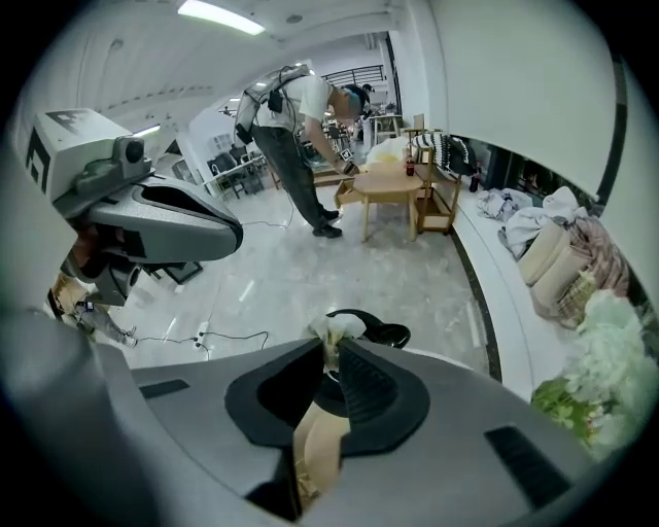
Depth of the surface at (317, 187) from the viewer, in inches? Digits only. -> 106.9
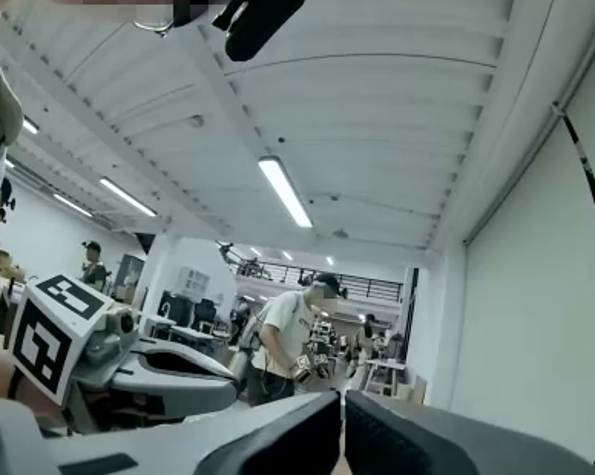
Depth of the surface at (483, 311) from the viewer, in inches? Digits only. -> 54.9
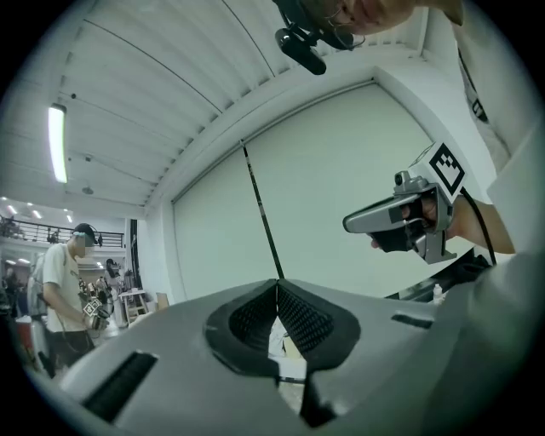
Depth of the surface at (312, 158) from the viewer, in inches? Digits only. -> 42.1
